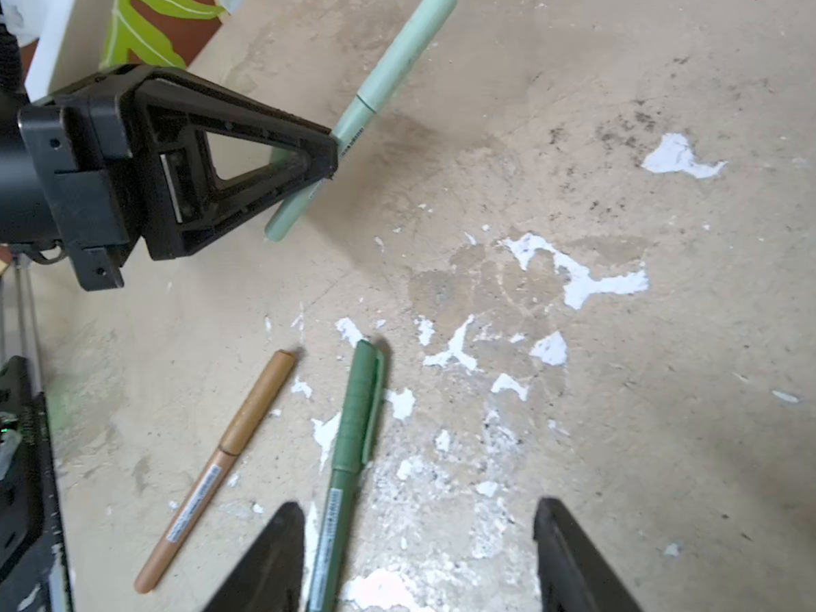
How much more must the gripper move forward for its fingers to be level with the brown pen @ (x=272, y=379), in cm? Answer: Approx. 14.2 cm.
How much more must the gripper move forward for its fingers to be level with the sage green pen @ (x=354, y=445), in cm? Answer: Approx. 9.5 cm.
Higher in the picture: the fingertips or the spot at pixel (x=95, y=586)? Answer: In the picture, the fingertips appear higher than the spot at pixel (x=95, y=586).
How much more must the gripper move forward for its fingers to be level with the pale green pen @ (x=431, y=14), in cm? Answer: Approx. 15.9 cm.
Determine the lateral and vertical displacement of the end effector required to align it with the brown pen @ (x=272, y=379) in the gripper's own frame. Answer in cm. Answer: It's 7.6 cm to the left and 8.1 cm down in the gripper's frame.
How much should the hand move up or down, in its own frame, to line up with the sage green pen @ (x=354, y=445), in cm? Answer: Move 7.9 cm down.
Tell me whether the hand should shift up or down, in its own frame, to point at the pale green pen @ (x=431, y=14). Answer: Go up.
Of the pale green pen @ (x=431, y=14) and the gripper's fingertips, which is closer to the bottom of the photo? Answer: The gripper's fingertips are nearer the bottom of the photo than the pale green pen @ (x=431, y=14).
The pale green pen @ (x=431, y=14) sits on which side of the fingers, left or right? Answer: Pretty sure it's right.
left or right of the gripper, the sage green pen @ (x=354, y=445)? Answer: Pretty sure it's left.
